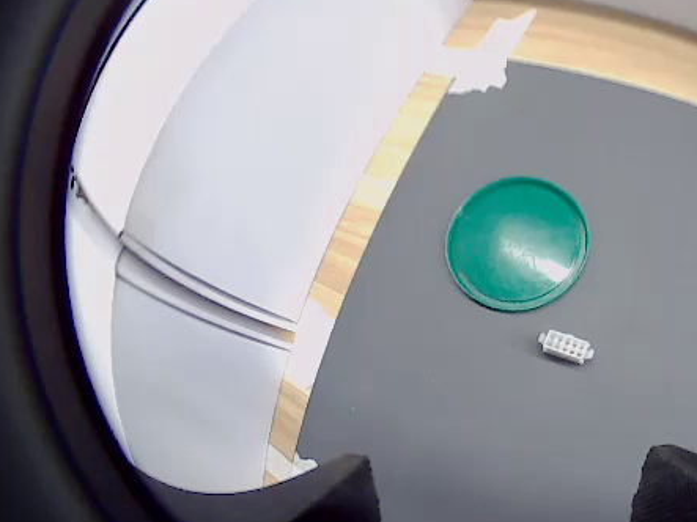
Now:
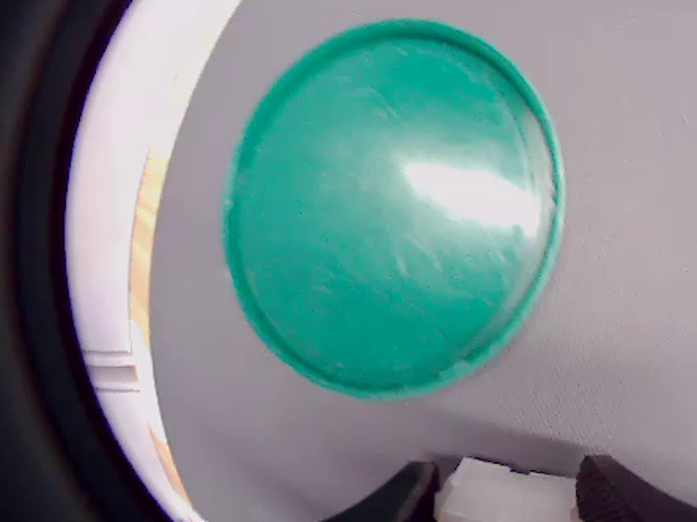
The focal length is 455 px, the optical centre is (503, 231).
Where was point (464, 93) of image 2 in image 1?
[557, 209]
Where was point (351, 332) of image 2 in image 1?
[511, 289]
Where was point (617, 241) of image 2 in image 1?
[606, 261]
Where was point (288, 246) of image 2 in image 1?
[484, 258]
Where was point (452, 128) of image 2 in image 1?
[552, 221]
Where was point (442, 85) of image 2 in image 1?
[549, 206]
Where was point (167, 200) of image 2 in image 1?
[382, 233]
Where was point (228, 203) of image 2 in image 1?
[450, 239]
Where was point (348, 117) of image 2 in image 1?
[512, 213]
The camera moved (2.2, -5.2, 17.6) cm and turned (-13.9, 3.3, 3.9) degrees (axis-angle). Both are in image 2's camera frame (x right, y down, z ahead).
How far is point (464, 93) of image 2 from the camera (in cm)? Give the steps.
Same point in image 1: (557, 209)
Lens distortion: too large to triangulate
Depth by eye: about 9.2 cm
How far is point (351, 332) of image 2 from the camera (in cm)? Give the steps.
Same point in image 1: (511, 289)
Lens distortion: too large to triangulate
Depth by eye: about 9.0 cm
